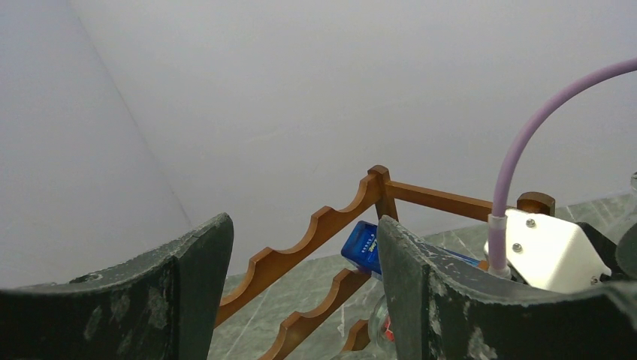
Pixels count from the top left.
point (x=72, y=237) or point (x=161, y=78) in front: point (x=72, y=237)
closer to camera (point (x=480, y=51) vs the rails at pixel (x=330, y=217)): the rails at pixel (x=330, y=217)
point (x=73, y=136) depth (from camera): 48 cm
closer: point (x=454, y=334) or point (x=204, y=78): point (x=454, y=334)
point (x=285, y=295) z distance from camera: 68 cm
